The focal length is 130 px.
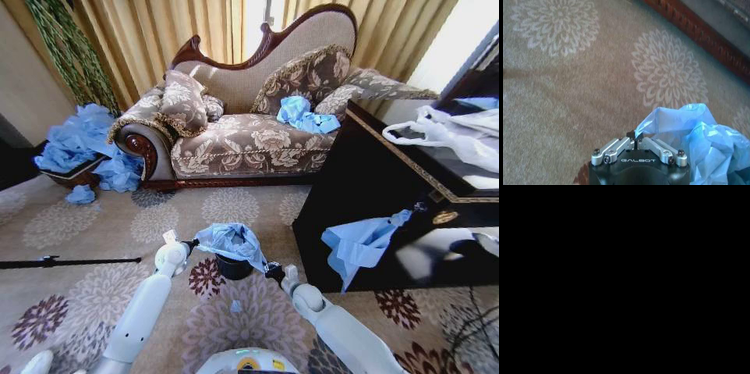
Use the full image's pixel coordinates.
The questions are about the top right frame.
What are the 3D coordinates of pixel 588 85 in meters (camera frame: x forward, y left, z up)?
(0.468, 0.150, 0.023)

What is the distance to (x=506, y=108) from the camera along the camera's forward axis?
1.175ft

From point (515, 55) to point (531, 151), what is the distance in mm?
248

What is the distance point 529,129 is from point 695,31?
29.13 inches

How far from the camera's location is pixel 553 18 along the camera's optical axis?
512 mm

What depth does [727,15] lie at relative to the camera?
0.541 metres

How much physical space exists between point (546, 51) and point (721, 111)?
0.847m

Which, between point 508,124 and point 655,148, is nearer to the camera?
point 655,148

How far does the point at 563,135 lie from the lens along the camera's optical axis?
38.4 centimetres

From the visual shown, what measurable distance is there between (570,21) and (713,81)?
78.6 centimetres

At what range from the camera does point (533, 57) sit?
43.2 cm

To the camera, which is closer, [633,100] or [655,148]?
[655,148]

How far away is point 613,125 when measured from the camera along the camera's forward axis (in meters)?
0.449

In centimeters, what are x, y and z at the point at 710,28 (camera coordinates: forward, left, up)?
(60.1, -39.4, 23.4)

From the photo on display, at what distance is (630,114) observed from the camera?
0.486 m

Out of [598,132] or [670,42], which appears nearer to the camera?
[598,132]

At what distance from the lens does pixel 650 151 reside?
13.7cm
